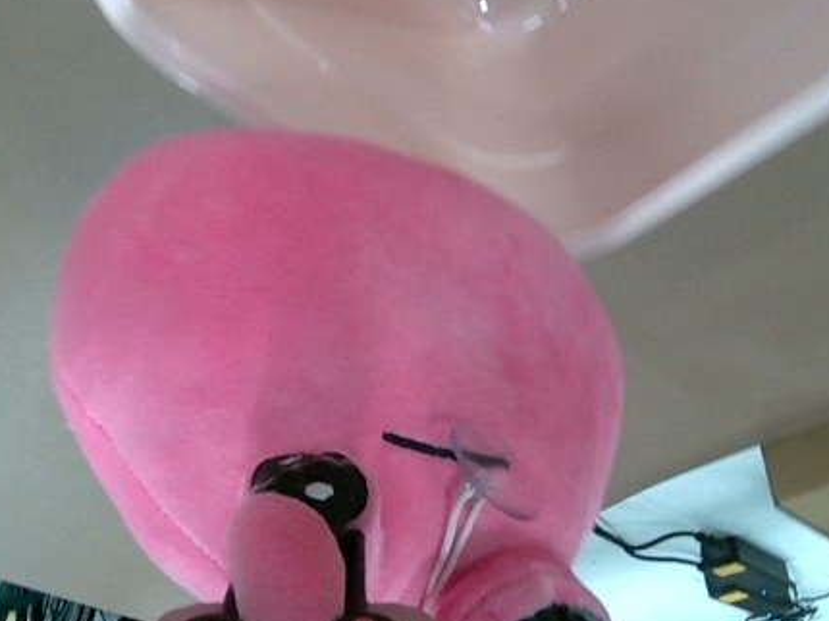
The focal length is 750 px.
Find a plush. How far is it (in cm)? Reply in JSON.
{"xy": [278, 294], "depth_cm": 19.2}
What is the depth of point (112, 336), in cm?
19.6
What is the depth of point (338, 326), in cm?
19.0
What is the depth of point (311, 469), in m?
0.15
